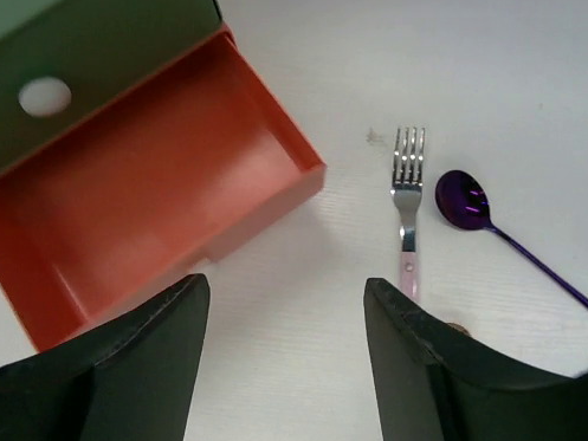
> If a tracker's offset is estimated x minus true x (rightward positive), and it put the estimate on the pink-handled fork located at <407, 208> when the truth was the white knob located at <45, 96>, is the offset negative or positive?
Positive
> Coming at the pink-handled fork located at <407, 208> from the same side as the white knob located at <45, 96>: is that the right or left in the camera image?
Left
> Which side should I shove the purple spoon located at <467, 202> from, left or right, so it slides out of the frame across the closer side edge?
Left
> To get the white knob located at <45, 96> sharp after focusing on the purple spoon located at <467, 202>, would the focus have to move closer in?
Yes
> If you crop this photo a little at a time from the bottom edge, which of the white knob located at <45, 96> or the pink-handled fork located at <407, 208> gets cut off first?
The pink-handled fork
